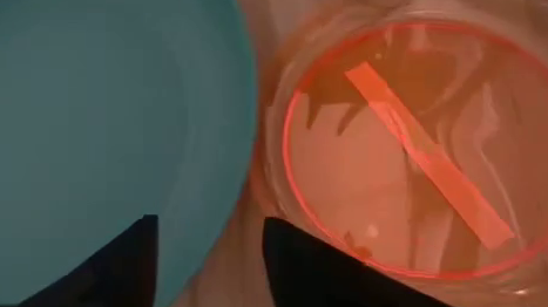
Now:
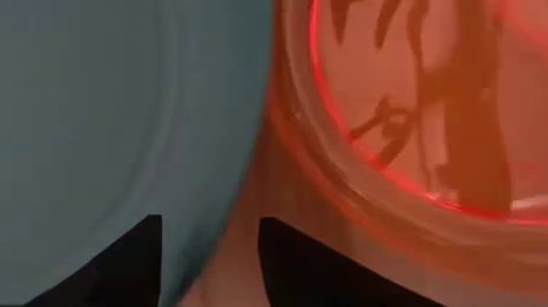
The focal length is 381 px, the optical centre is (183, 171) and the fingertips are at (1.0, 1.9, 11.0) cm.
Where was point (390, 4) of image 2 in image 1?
[349, 109]
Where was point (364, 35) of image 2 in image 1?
[329, 127]
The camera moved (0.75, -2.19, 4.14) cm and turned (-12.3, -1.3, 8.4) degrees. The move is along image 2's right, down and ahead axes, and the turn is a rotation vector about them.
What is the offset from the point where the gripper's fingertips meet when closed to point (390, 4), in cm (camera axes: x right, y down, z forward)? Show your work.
Match in image 1: (349, 109)
Lens distortion: small
Corrected for the turn = (349, 109) rotated by (12.3, 1.3, -8.4) degrees = (353, -7)
Shift in x = 353 - 390 = -37 px
Pixels from centre = 353 - 183 = 170 px
Depth = (focal length * move right - pixels from centre * move ahead) / shift = (381 * 0.75 - 170 * 4.14) / (-37) = (285.75 - 703.8) / (-37) = -418.05 / (-37) = 11.3 cm
Right of the camera = (x - centre x) * depth / focal length = (390 - 183) * 11.3 / 381 = 6.1 cm
Down from the camera = (y - centre y) * depth / focal length = (4 - 171) * 11.3 / 381 = -5.0 cm
From the fingertips = (right, down, depth) - fingertips = (6.1, -5.0, 11.3) - (1.0, 1.9, 11.0) = (5.1, -6.9, 0.3) cm
If I closed now, would that point be between the fingertips? no
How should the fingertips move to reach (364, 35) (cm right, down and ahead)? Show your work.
Match in image 1: (329, 127)
Lens distortion: small
Corrected for the turn = (329, 127) rotated by (12.3, 1.3, -8.4) degrees = (333, 17)
Shift in x = 333 - 364 = -31 px
Pixels from centre = 333 - 183 = 150 px
Depth = (focal length * move right - pixels from centre * move ahead) / shift = (381 * 0.75 - 150 * 4.14) / (-31) = (285.75 - 621) / (-31) = -335.25 / (-31) = 10.8 cm
Right of the camera = (x - centre x) * depth / focal length = (364 - 183) * 10.8 / 381 = 5.1 cm
Down from the camera = (y - centre y) * depth / focal length = (35 - 171) * 10.8 / 381 = -3.9 cm
From the fingertips = (right, down, depth) - fingertips = (5.1, -3.9, 10.8) - (1.0, 1.9, 11.0) = (4.1, -5.8, -0.2) cm
If I closed now, would that point be between the fingertips? no
